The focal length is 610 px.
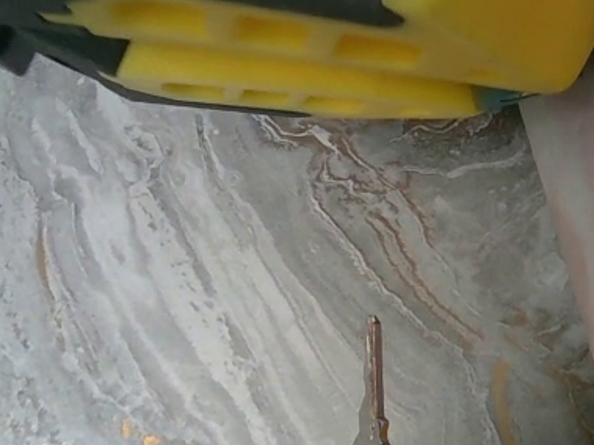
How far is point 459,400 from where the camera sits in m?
0.13

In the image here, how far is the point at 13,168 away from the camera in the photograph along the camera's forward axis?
199 mm

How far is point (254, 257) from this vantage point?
0.536 feet

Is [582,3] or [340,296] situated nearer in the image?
[582,3]

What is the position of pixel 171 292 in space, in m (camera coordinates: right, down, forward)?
(-0.033, 0.019, 0.167)

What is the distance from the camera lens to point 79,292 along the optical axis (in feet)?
0.57

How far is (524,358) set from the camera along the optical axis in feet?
0.44

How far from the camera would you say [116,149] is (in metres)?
0.19

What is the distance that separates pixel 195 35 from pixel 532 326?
0.335 ft

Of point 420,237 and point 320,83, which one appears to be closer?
point 320,83

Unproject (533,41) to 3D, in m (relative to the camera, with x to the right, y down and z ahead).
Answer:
(0.028, -0.022, 0.072)

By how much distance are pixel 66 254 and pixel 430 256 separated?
103mm

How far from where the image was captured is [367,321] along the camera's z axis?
147 mm

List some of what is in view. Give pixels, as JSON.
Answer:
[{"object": "key", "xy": [372, 384]}]

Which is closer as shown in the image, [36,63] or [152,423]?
[152,423]

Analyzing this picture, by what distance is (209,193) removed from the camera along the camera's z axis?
17.5cm
